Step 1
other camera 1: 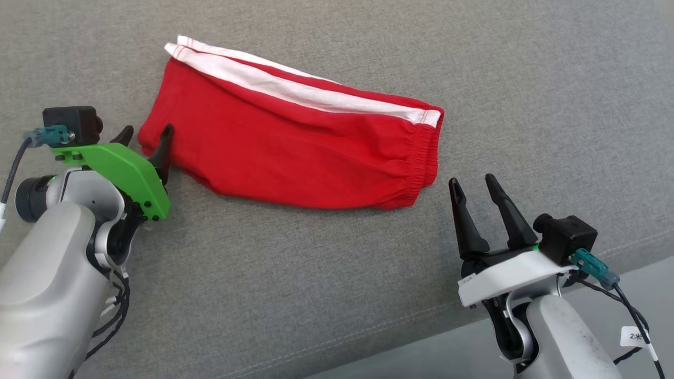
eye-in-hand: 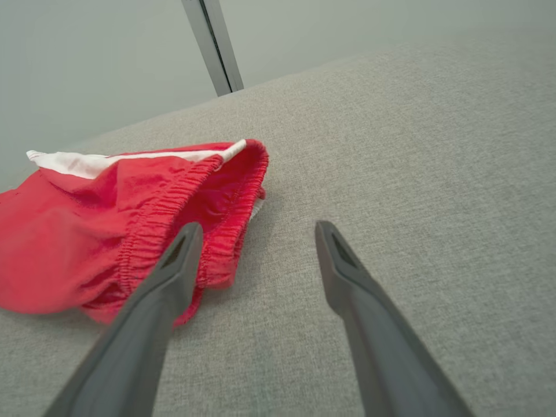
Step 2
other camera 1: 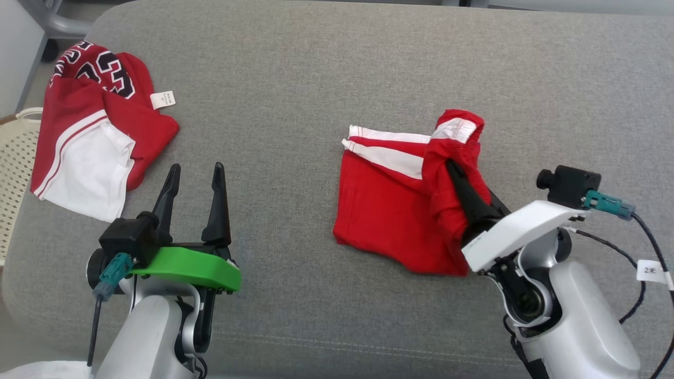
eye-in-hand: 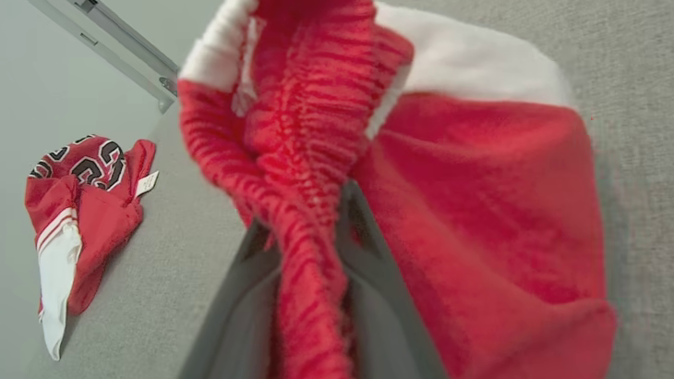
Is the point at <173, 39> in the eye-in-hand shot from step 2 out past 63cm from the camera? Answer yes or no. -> Yes
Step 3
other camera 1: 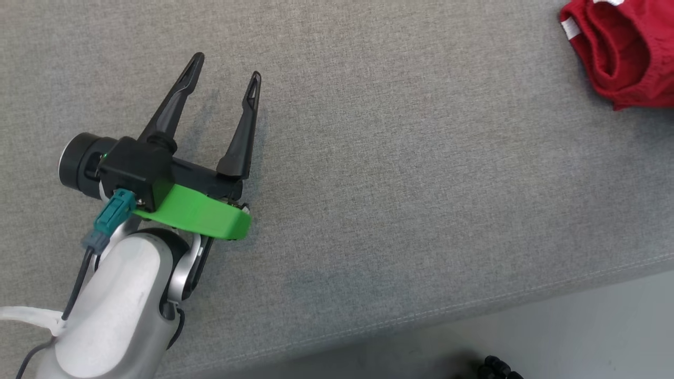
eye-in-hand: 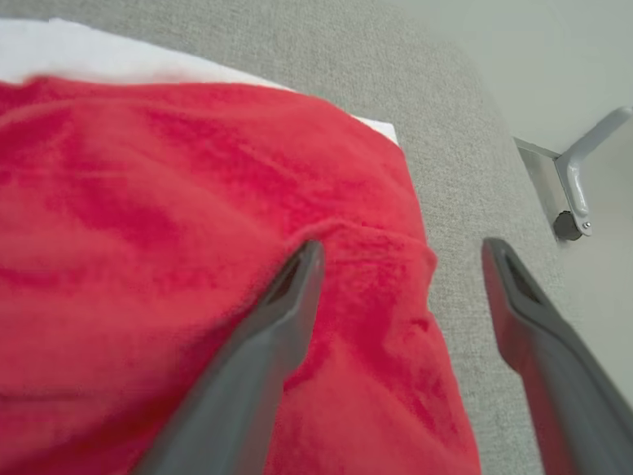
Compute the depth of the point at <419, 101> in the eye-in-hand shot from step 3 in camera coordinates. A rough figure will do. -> Estimated at 23cm.
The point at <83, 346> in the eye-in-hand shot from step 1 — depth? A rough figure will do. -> The point at <83, 346> in the eye-in-hand shot from step 1 sits about 16cm away.
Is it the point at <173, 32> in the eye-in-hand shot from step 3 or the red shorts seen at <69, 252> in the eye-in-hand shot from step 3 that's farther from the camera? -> That would be the point at <173, 32> in the eye-in-hand shot from step 3.
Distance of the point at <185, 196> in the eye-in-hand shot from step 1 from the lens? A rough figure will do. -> 14cm from the camera.
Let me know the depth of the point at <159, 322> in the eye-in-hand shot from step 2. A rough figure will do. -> Somewhere near 34cm.
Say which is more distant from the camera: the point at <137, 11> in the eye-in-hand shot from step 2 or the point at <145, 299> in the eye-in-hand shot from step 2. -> That would be the point at <137, 11> in the eye-in-hand shot from step 2.
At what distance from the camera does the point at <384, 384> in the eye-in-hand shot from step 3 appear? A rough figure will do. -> 12cm or so.
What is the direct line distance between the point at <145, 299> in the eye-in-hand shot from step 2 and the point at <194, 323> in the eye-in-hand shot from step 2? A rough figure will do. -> roughly 8cm
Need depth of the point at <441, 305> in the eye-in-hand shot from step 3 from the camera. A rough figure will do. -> The depth is 16cm.
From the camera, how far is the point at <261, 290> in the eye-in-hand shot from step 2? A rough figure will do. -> 8cm, roughly.
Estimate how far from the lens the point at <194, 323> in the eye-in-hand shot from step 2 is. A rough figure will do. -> 31cm from the camera.
